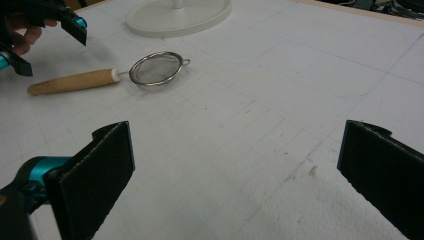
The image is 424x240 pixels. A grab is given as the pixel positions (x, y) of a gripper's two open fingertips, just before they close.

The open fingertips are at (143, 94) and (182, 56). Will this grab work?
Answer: Yes

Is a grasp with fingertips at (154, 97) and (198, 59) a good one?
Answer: No

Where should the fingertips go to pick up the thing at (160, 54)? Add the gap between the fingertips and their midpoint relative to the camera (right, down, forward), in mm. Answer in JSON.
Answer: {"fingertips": [[126, 74], [189, 63]], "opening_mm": 86, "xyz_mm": [-72, -68, 291]}

